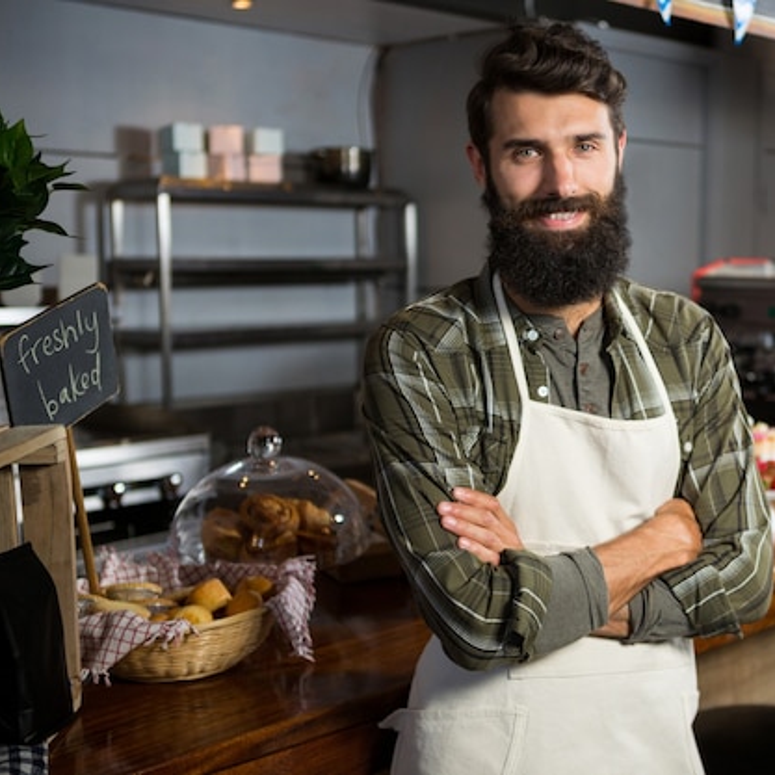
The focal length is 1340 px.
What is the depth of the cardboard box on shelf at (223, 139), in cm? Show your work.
Edge pixels: (207, 139), (244, 139)
Physical span: about 14.6 cm
Span in the image = 244 - 207 = 37 px
Distance from the camera = focal length * physical span / span in the image = 1340 * 14.6 / 37 = 528.8 cm
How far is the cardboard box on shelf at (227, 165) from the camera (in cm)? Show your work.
Edge pixels: (208, 167), (246, 167)
Physical span: about 14.8 cm
Span in the image = 246 - 208 = 38 px
Distance from the camera = focal length * physical span / span in the image = 1340 * 14.8 / 38 = 521.9 cm
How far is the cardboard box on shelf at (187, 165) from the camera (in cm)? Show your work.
Edge pixels: (161, 165), (207, 165)
Physical span: about 17.9 cm
Span in the image = 207 - 161 = 46 px
Distance from the camera = focal length * physical span / span in the image = 1340 * 17.9 / 46 = 521.4 cm
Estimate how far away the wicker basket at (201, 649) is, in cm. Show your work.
Edge pixels: (113, 676), (271, 620)
Physical span: about 23.9 cm
Span in the image = sqrt((271 - 113)^2 + (676 - 620)^2) = 168 px
Distance from the camera = focal length * physical span / span in the image = 1340 * 23.9 / 168 = 190.6 cm
